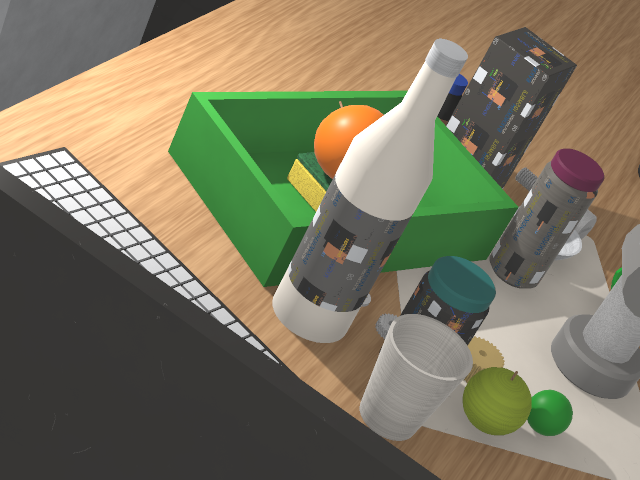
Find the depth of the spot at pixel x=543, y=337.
1.36 meters
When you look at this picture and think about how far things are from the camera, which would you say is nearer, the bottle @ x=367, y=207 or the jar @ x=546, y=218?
The bottle
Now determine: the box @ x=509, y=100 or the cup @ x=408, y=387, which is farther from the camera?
The box
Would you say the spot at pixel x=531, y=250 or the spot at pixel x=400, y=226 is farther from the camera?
The spot at pixel x=531, y=250
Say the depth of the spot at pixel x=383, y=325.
1.26 meters
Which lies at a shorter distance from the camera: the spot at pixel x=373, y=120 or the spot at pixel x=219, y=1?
The spot at pixel x=373, y=120
